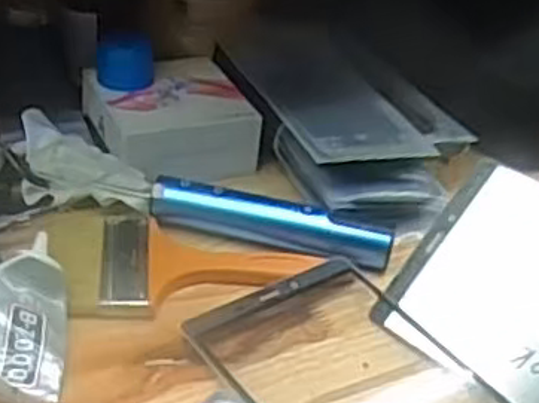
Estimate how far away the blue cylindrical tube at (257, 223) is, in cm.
56.7
